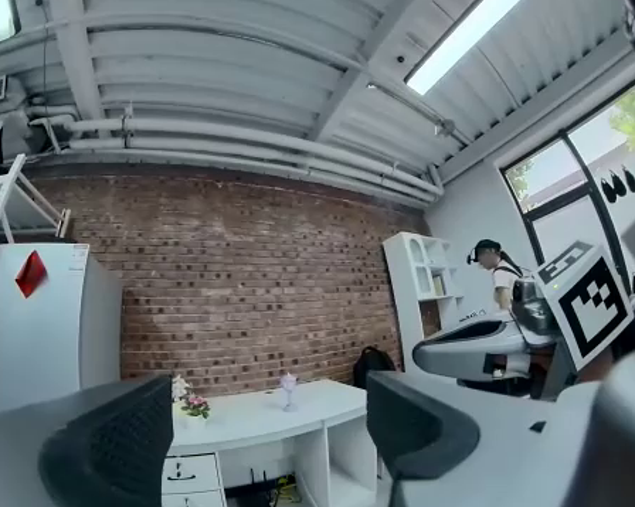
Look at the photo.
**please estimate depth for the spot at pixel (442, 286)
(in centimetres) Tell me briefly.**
The depth of the spot at pixel (442, 286) is 238.9 cm.

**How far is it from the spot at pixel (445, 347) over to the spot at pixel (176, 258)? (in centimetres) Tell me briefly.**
distance from the spot at pixel (445, 347) to the spot at pixel (176, 258) is roughly 158.0 cm

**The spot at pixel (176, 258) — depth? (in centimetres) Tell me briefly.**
The depth of the spot at pixel (176, 258) is 130.7 cm.

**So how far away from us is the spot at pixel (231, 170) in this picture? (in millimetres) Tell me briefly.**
The depth of the spot at pixel (231, 170) is 1791 mm.

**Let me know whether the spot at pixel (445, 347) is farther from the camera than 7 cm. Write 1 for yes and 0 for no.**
1

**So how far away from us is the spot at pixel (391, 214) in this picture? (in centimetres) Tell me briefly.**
From the viewpoint of this photo, the spot at pixel (391, 214) is 272.7 cm away.

